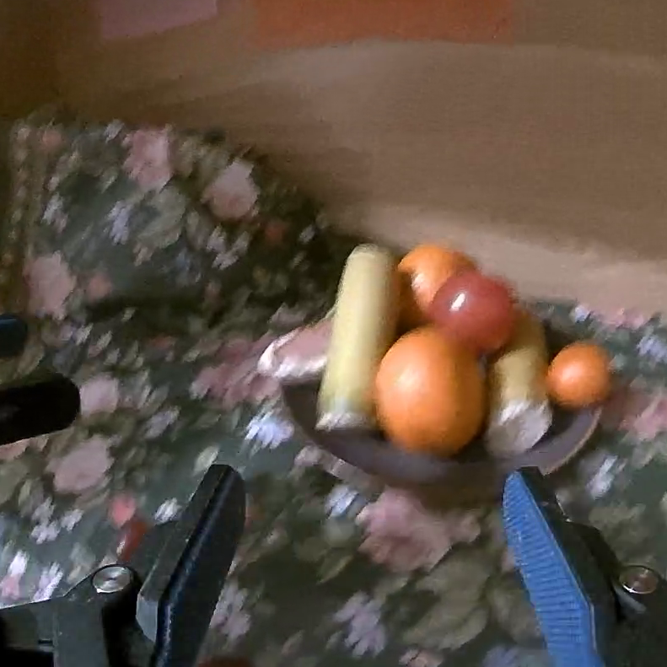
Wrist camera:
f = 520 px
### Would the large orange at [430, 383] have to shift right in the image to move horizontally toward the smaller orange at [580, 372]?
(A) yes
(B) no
A

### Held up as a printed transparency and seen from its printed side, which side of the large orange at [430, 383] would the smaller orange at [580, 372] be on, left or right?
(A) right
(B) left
A

